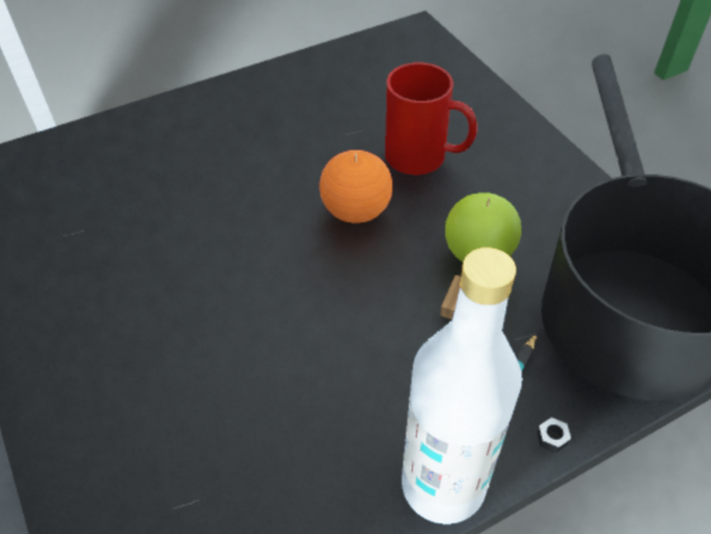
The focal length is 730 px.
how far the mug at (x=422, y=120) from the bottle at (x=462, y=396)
44.9 cm
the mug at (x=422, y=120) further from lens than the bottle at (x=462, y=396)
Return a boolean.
true
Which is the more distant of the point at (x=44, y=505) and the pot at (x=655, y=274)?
the pot at (x=655, y=274)
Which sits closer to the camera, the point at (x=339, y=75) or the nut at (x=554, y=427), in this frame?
the nut at (x=554, y=427)
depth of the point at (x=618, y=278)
79.4 cm
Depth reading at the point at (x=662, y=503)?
158.1 cm
